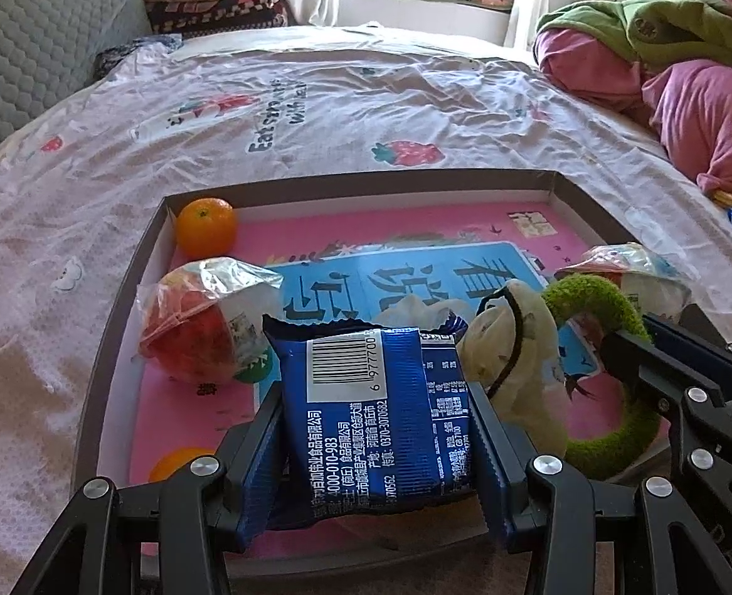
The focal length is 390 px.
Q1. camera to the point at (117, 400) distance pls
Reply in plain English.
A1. The camera is separated from the point at (117, 400) by 0.14 metres.

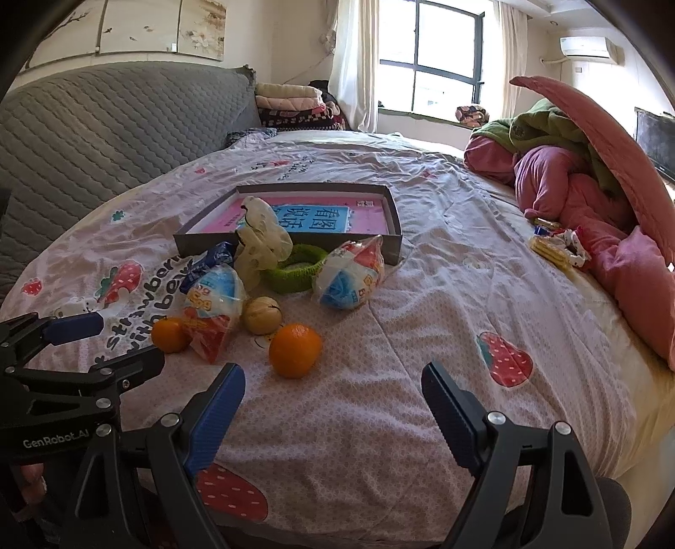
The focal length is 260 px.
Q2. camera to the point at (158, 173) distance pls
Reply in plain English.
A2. The camera is separated from the point at (158, 173) by 0.77 metres.

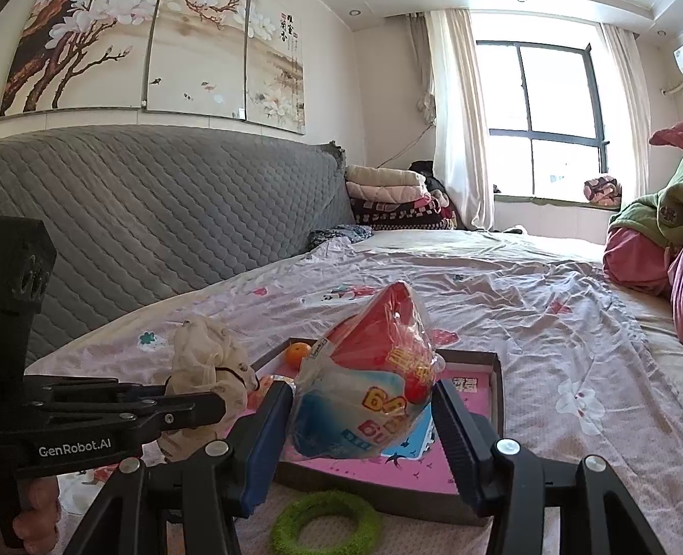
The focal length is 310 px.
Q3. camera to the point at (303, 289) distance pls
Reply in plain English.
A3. The camera is separated from the point at (303, 289) by 0.77 metres.

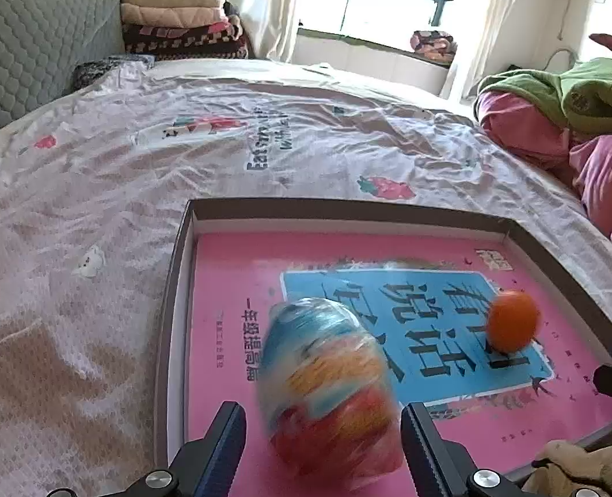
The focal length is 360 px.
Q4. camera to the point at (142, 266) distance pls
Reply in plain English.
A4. The camera is separated from the point at (142, 266) by 0.22 metres.

